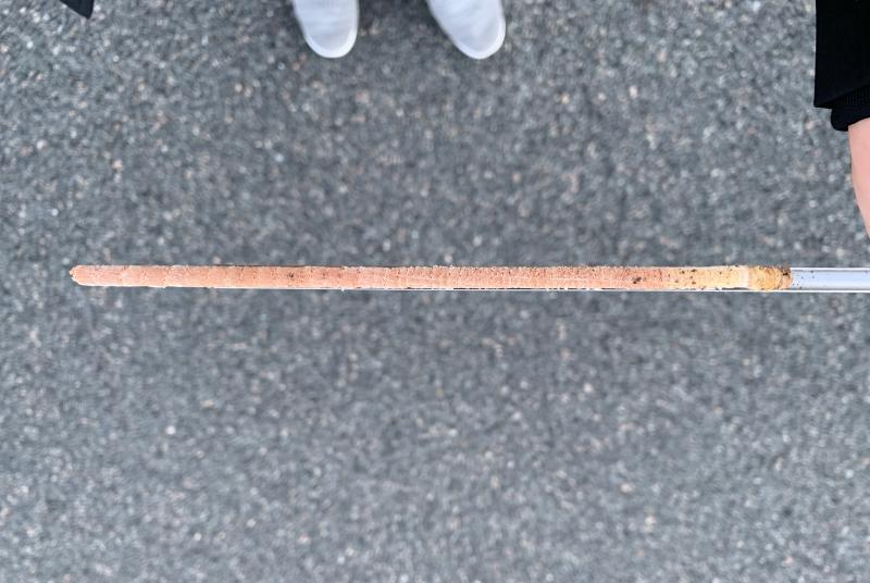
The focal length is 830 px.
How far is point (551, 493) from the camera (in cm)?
26.9
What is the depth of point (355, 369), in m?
0.270
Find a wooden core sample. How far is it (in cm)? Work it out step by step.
Location: (434, 276)
Endpoints: (75, 276), (787, 282)
Apparent size = √((787 - 75)² + (282 - 276)²) = 712 px
Actual size ≈ 17.5 cm
Distance from the camera = focal length × actual size / apparent size = 830 × 17.5 / 712 = 20.4 cm
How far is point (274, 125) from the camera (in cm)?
26.8
